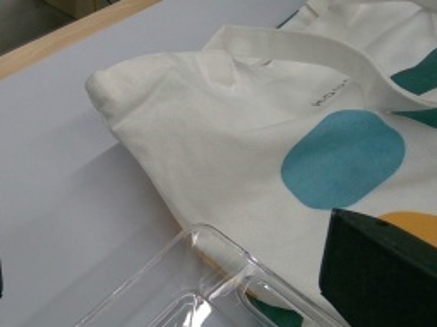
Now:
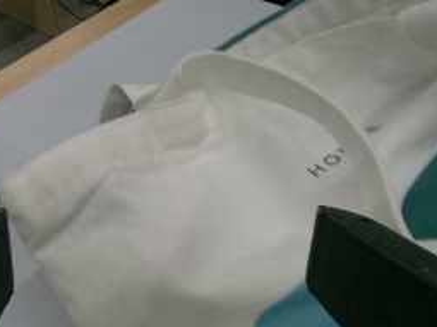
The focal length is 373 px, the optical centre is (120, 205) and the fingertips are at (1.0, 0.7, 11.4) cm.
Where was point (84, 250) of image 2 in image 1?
[155, 115]
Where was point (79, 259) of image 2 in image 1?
[150, 121]
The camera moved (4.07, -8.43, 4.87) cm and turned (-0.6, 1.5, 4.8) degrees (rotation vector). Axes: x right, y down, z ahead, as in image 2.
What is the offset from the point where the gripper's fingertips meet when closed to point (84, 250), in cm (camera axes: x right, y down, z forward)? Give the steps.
Same point in image 1: (155, 115)
Lens distortion: small
Corrected for the turn = (155, 115) rotated by (0.6, -1.5, -4.8) degrees = (137, 109)
Parallax in y = 109 - 250 = -141 px
Pixels from centre = 109 - 205 = -96 px
Depth = (focal length · move down - pixels from centre · move ahead) / parallax = (373 · (-8.43) - (-96) · 4.87) / (-141) = (-3144.39 - (-467.52)) / (-141) = -2676.87 / (-141) = 19.0 cm
Right of the camera = (x - centre x) · depth / focal length = (84 - 120) · 19.0 / 373 = -1.8 cm
Down from the camera = (y - centre y) · depth / focal length = (250 - 205) · 19.0 / 373 = 2.3 cm
From the fingertips = (right, down, depth) - fingertips = (-1.8, 2.3, 19.0) - (1.0, 0.7, 11.4) = (-2.8, 1.6, 7.6) cm
Between the fingers? no
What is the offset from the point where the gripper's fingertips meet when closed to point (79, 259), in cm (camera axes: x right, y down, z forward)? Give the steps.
Same point in image 1: (150, 121)
Lens distortion: small
Corrected for the turn = (150, 121) rotated by (0.6, -1.5, -4.8) degrees = (133, 115)
Parallax in y = 115 - 259 = -144 px
Pixels from centre = 115 - 205 = -90 px
Depth = (focal length · move down - pixels from centre · move ahead) / parallax = (373 · (-8.43) - (-90) · 4.87) / (-144) = (-3144.39 - (-438.3)) / (-144) = -2706.09 / (-144) = 18.8 cm
Right of the camera = (x - centre x) · depth / focal length = (79 - 120) · 18.8 / 373 = -2.1 cm
Down from the camera = (y - centre y) · depth / focal length = (259 - 205) · 18.8 / 373 = 2.7 cm
From the fingertips = (right, down, depth) - fingertips = (-2.1, 2.7, 18.8) - (1.0, 0.7, 11.4) = (-3.1, 2.0, 7.4) cm
Between the fingers? no
